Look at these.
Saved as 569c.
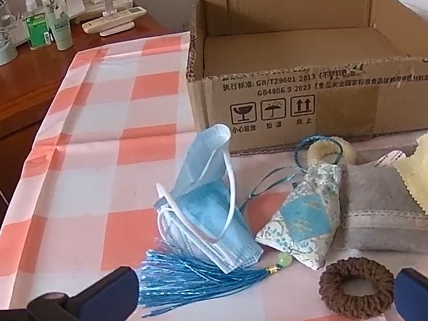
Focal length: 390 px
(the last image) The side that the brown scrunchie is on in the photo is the right.
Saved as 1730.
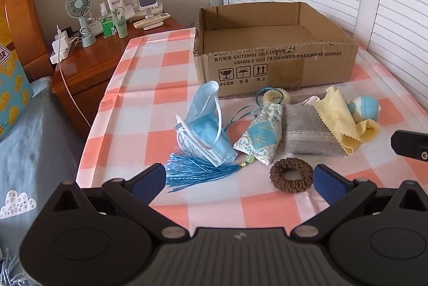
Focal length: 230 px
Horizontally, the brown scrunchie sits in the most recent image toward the right.
